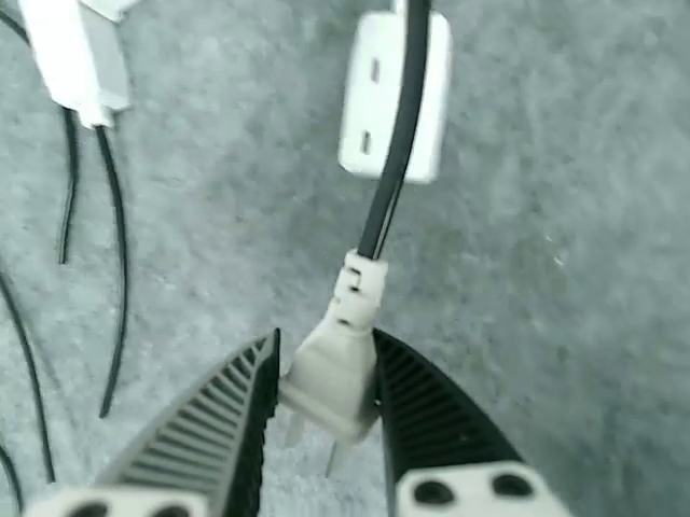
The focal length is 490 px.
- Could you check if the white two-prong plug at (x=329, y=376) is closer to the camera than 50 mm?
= no
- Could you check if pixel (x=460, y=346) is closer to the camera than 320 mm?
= yes
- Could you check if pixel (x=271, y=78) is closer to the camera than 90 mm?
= no
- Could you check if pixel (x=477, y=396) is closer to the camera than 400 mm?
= yes
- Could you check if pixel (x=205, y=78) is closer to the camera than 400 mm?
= yes
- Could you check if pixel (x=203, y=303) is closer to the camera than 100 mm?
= no
